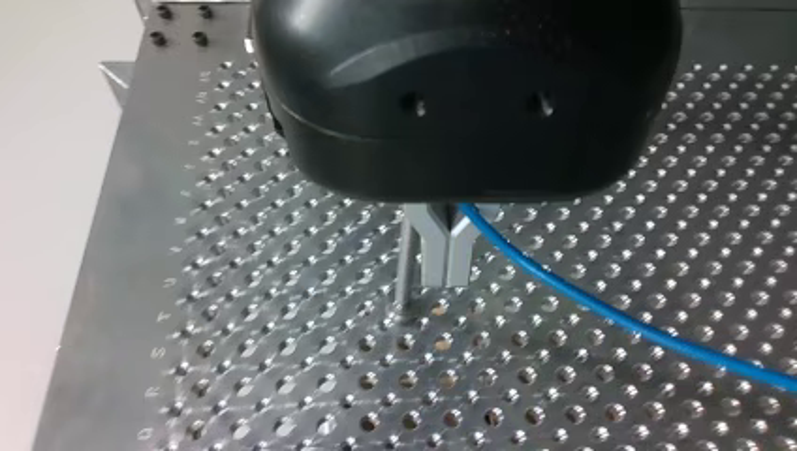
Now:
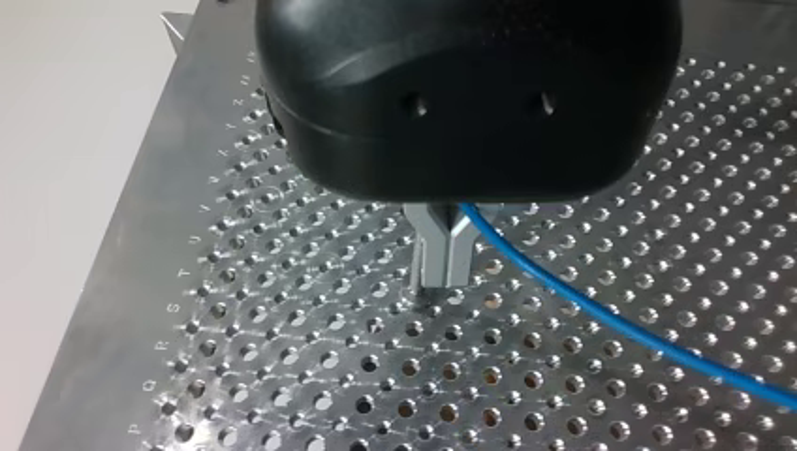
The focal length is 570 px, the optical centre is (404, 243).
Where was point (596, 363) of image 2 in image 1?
[582, 352]
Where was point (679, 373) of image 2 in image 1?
[659, 351]
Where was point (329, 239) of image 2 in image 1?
[308, 266]
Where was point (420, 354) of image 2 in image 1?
[415, 365]
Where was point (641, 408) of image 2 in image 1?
[631, 389]
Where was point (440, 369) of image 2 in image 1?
[437, 377]
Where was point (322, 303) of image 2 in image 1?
[310, 329]
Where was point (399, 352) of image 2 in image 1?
[394, 366]
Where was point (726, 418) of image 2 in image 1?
[706, 386]
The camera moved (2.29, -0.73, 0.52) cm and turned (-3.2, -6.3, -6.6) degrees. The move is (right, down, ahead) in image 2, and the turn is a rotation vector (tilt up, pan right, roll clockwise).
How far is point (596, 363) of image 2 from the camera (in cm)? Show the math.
Match in image 1: (582, 352)
Lens distortion: small
With the camera's turn undone = (582, 352) rotated by (3.2, 6.3, 6.6) degrees = (639, 347)
Parallax in x = 639 - 596 = 43 px
Pixels from centre = 639 - 404 = 235 px
Depth = (focal length * move right - pixels from centre * move ahead) / parallax = (570 * 2.29 - 235 * 0.52) / 43 = (1305.3 - 122.2) / 43 = 1183.1 / 43 = 27.5 cm
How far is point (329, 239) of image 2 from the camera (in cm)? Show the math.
Match in image 1: (308, 266)
Lens distortion: small
With the camera's turn undone = (308, 266) rotated by (3.2, 6.3, 6.6) degrees = (371, 227)
Parallax in x = 371 - 329 = 42 px
Pixels from centre = 371 - 404 = -33 px
Depth = (focal length * move right - pixels from centre * move ahead) / parallax = (570 * 2.29 - (-33) * 0.52) / 42 = (1305.3 - (-17.16)) / 42 = 1322.46 / 42 = 31.5 cm
